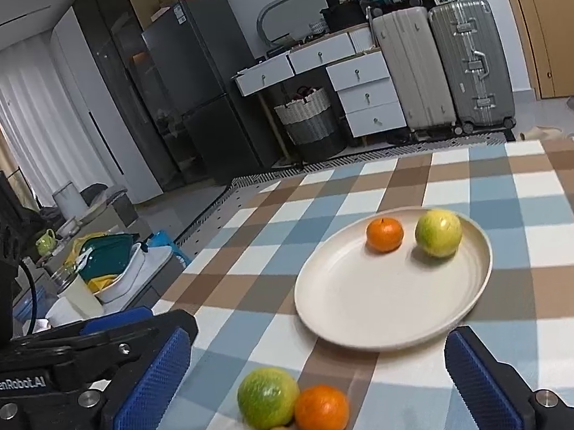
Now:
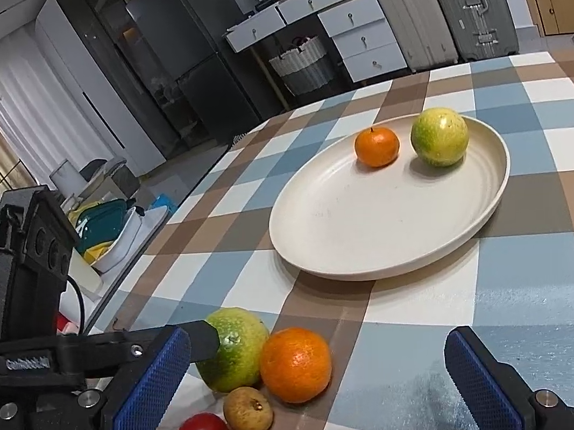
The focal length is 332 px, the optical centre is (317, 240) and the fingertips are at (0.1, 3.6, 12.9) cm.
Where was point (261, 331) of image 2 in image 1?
[294, 386]
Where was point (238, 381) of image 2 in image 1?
[275, 423]
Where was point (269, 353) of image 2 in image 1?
[305, 403]
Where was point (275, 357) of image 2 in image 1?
[310, 406]
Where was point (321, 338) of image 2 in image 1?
[341, 393]
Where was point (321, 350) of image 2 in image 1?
[343, 402]
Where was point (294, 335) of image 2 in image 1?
[323, 390]
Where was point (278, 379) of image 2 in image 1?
[312, 422]
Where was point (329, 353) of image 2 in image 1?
[347, 404]
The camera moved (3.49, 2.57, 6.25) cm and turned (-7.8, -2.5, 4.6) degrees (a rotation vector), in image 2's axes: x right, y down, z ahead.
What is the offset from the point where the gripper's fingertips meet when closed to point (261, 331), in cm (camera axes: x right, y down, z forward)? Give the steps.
Same point in image 1: (294, 386)
Lens distortion: small
With the camera's turn undone = (294, 386) rotated by (7.8, 2.5, -4.6) degrees = (319, 335)
Shift in x = 319 - 261 = 58 px
Pixels from centre = 319 - 317 = 2 px
Depth = (focal length * move right - pixels from centre * move ahead) / shift = (332 * 3.49 - 2 * 6.25) / 58 = (1158.68 - 12.5) / 58 = 1146.18 / 58 = 19.8 cm
Right of the camera: about -3.5 cm
Down from the camera: about 5.7 cm
Offset = (right, down, depth) - fingertips = (-3.5, 5.7, 19.8) - (0.1, 3.6, 12.9) = (-3.6, 2.1, 6.9) cm
Between the fingers? no
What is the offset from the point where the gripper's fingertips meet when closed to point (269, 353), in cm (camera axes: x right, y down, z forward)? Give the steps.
Same point in image 1: (305, 403)
Lens distortion: large, but it has little effect on this depth
With the camera's turn undone = (305, 403) rotated by (7.8, 2.5, -4.6) degrees = (330, 350)
Shift in x = 330 - 269 = 61 px
Pixels from centre = 330 - 317 = 13 px
Depth = (focal length * move right - pixels from centre * move ahead) / shift = (332 * 3.49 - 13 * 6.25) / 61 = (1158.68 - 81.25) / 61 = 1077.43 / 61 = 17.7 cm
Right of the camera: about -2.7 cm
Down from the camera: about 6.4 cm
Offset = (right, down, depth) - fingertips = (-2.7, 6.4, 17.7) - (0.1, 3.6, 12.9) = (-2.8, 2.8, 4.8) cm
Between the fingers? no
